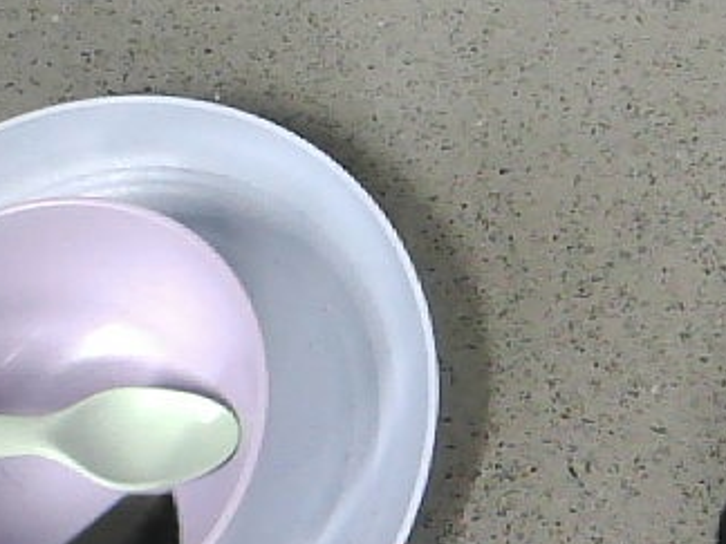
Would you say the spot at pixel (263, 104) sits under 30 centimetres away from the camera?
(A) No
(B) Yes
A

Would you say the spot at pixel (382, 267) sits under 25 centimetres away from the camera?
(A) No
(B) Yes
A

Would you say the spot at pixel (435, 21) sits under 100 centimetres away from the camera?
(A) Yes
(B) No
A

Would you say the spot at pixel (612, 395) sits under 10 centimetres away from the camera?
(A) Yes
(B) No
B

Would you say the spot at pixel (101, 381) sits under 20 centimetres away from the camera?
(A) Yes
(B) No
B

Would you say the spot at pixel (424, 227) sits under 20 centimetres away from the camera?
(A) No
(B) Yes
A

